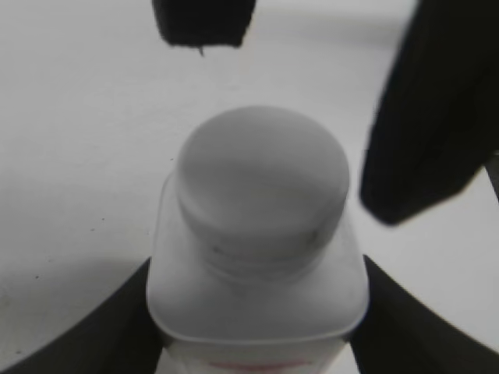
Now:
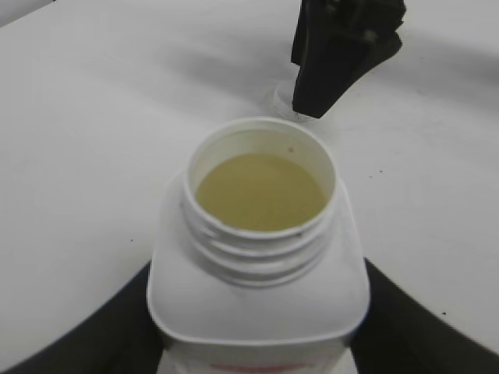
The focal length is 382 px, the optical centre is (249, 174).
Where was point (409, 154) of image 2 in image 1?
[204, 119]
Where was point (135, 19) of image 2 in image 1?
out of view
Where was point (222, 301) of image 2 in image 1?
moved
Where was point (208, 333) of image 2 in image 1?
moved
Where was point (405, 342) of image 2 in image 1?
on the gripper
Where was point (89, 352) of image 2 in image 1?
on the gripper
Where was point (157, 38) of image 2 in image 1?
out of view
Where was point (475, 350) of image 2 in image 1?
on the gripper
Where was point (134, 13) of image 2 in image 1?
out of view
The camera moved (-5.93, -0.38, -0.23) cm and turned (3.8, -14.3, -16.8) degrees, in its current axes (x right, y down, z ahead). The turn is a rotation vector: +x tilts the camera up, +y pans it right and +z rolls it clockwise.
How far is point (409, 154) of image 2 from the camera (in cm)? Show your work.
Match in image 1: (204, 119)
Lens distortion: small
Corrected for the turn = (204, 119) rotated by (-3.8, 14.3, 16.8) degrees = (313, 147)
Parallax in x = 313 − 409 = -96 px
Pixels from centre = 313 − 249 = 64 px
Depth = (focal length × move right − pixels from centre × move ahead) ÷ parallax = (382 × (-5.93) − 64 × (-0.23)) ÷ (-96) = (-2265.26 − (-14.72)) ÷ (-96) = -2250.54 ÷ (-96) = 23.4 cm
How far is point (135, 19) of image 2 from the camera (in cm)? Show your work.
Match in image 1: out of view, so can't triangulate
Depth by eye ≈ 33.5 cm
